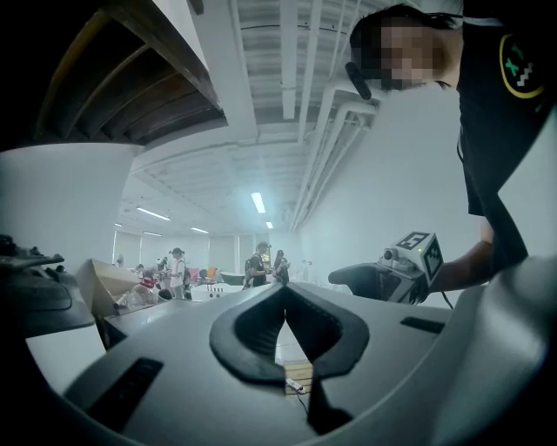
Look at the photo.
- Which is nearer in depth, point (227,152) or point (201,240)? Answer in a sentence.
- Point (227,152) is nearer.
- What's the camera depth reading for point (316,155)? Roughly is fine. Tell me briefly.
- Roughly 1.5 m from the viewpoint.
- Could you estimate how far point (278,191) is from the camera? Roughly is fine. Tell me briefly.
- Close to 2.9 m.
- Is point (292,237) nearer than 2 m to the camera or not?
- no
